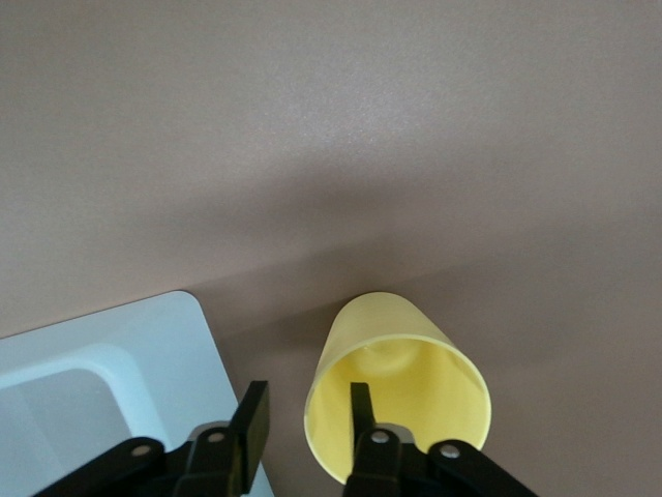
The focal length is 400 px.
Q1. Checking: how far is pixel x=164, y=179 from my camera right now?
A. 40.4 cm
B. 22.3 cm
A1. B.

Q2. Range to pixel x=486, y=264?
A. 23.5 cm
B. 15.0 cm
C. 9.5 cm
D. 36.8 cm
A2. A.

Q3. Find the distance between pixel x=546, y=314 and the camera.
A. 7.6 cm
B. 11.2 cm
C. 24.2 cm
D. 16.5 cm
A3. C.

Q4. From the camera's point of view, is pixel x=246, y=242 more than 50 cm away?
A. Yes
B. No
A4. B.

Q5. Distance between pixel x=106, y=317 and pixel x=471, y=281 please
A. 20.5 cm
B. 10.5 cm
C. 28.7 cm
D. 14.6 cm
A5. A.

